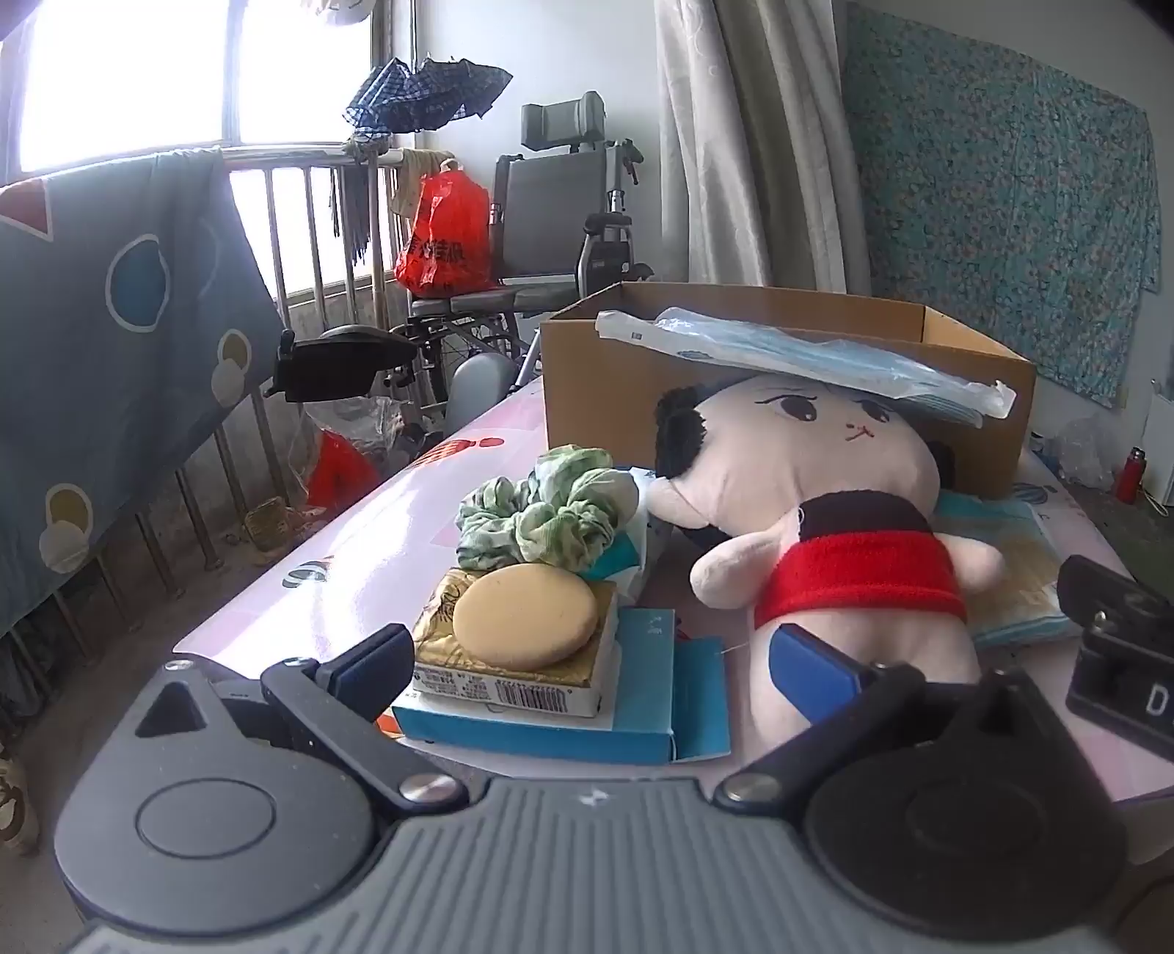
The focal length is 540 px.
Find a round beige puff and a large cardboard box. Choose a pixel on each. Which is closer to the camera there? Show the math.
Round beige puff: at (523, 617), depth ≈ 18.2 cm
Large cardboard box: at (605, 389), depth ≈ 37.0 cm
Comparison: 18.2 < 37.0
Answer: round beige puff
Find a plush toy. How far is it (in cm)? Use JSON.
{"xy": [808, 488], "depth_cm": 21.9}
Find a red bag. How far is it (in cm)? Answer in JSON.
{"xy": [446, 256], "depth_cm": 117.2}
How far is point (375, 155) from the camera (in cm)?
136.6
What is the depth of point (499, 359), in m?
1.035
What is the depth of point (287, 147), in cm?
114.0
